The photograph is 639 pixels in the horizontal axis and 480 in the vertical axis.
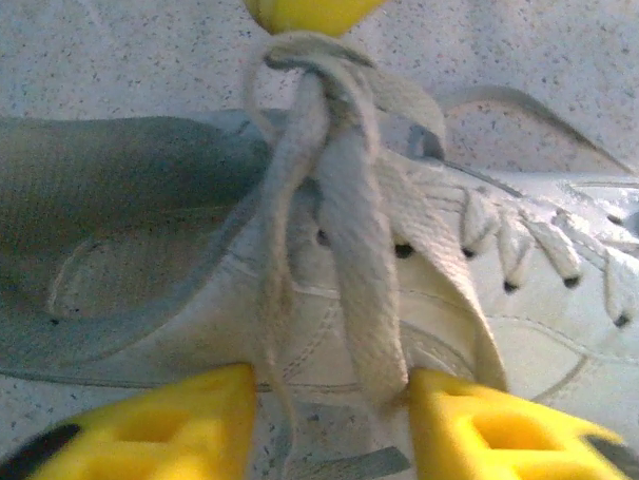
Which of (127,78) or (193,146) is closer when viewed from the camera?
(193,146)

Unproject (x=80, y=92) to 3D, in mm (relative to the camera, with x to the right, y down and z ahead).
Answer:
(-144, -89, 247)

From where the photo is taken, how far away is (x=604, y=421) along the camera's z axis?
9.2 centimetres

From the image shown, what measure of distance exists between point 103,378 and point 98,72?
22.9 cm

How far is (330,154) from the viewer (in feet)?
0.226

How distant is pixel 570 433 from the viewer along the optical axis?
0.207 feet

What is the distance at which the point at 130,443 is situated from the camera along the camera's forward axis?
6.1cm

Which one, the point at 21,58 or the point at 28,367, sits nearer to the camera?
the point at 28,367

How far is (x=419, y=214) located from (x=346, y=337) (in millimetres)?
26

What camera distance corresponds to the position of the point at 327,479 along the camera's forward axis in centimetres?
14.2

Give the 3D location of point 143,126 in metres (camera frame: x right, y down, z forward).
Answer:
(-0.046, -0.030, 0.108)

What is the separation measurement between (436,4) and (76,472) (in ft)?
0.873

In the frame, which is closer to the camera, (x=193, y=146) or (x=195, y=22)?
(x=193, y=146)

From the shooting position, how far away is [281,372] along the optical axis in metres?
0.084

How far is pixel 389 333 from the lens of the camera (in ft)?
0.239

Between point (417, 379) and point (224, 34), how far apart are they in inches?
9.48

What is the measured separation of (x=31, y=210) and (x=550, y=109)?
0.215 metres

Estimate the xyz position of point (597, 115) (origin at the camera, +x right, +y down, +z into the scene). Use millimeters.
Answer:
(131, -59, 190)

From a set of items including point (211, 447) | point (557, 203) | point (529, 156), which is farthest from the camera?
point (529, 156)

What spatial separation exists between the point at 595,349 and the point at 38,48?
341 mm

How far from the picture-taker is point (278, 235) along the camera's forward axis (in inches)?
2.72

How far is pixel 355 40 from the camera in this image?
0.761ft

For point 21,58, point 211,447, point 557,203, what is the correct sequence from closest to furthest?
point 211,447 → point 557,203 → point 21,58
